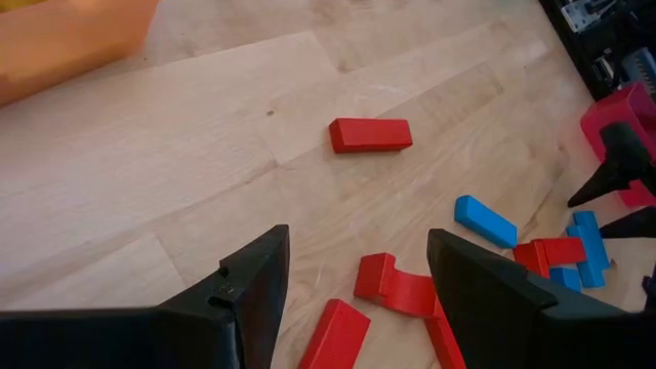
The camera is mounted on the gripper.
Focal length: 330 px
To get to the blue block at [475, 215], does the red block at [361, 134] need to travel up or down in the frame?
down
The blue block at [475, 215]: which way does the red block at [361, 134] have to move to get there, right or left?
right
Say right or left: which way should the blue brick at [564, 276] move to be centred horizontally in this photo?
left
